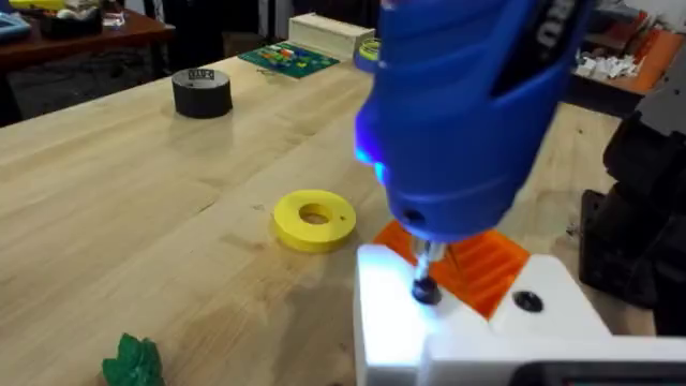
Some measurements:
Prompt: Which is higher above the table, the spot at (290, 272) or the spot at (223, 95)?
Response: It's the spot at (223, 95).

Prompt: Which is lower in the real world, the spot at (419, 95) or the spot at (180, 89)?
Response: It's the spot at (180, 89).

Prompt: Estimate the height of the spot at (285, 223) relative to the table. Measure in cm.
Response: It's 1.6 centimetres up.

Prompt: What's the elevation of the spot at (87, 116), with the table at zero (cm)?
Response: Its height is 0.0 centimetres.

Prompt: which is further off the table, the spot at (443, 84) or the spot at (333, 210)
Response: The spot at (443, 84) is higher.

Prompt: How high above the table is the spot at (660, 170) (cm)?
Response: Its height is 12.7 centimetres.

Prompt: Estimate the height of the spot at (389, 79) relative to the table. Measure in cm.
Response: Its height is 25.3 centimetres.

